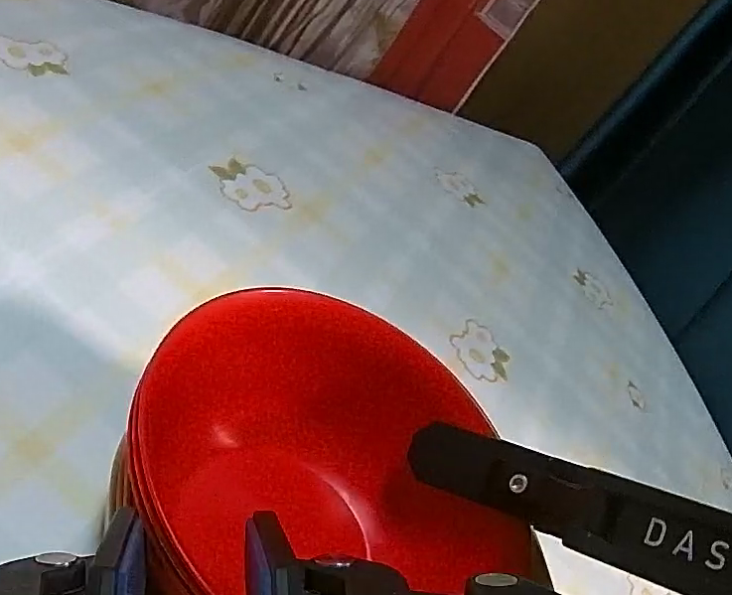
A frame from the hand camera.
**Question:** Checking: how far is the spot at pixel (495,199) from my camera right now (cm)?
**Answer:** Approximately 54.8 centimetres.

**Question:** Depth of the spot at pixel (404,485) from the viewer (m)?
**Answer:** Approximately 0.225 metres.

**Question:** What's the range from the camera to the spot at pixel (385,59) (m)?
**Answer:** Approximately 0.611 metres.

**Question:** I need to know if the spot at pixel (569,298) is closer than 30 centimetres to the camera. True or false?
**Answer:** False.

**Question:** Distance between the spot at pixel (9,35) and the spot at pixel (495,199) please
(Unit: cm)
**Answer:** Approximately 35.7 centimetres.

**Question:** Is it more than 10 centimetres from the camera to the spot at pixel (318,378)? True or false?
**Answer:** True.

